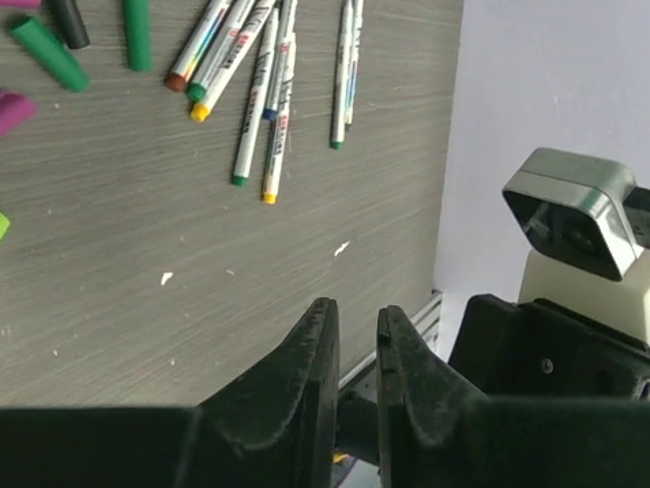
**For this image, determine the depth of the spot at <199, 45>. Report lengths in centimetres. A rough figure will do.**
36 centimetres

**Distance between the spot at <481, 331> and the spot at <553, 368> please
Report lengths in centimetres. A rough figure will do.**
3 centimetres

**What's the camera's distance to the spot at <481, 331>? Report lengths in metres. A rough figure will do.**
0.22 metres

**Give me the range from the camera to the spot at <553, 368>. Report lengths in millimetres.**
205 millimetres

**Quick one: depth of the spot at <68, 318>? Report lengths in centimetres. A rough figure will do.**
33 centimetres

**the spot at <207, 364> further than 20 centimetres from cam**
yes

